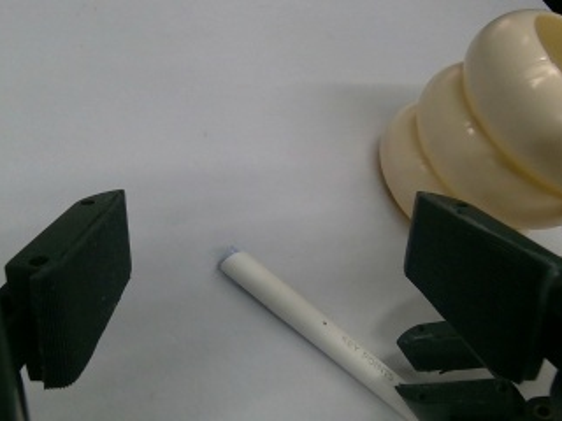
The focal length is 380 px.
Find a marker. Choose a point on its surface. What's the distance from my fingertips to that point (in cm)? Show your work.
Where the fingertips would meet: pixel (278, 232), depth ≈ 11.2 cm
Marker: pixel (243, 267), depth ≈ 16.2 cm
Ahead = object depth - fingertip depth = 16.2 - 11.2 = 5.0 cm
Right of the fingertips ≈ -1.0 cm
Down from the fingertips ≈ 1.8 cm
Straight-line distance = sqrt(ahead^2 + right^2 + down^2) = sqrt(5.0^2 + (-1.0)^2 + 1.8^2) = 5.4 cm
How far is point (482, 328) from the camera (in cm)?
8.2
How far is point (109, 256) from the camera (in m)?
0.09
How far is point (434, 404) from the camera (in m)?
0.14
